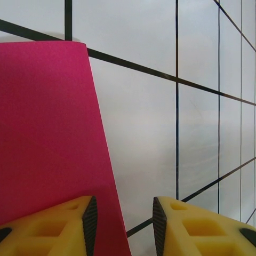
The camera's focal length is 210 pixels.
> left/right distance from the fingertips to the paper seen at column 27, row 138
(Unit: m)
0.037 metres to the left, roughly.
